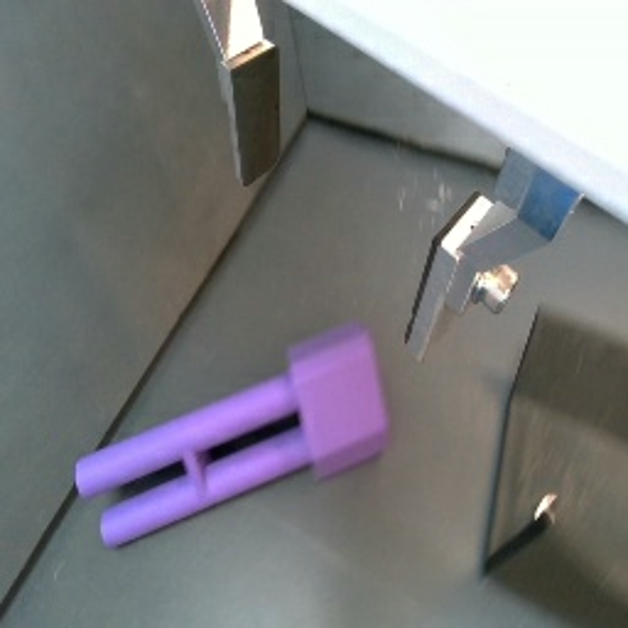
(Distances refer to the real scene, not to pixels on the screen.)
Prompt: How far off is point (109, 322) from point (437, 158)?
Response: about 27 centimetres

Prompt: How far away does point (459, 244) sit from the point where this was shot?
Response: about 11 centimetres

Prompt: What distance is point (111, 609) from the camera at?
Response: about 19 centimetres

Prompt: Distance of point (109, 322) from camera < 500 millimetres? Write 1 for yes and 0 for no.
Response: 1

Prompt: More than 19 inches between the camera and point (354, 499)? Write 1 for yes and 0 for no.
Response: 0

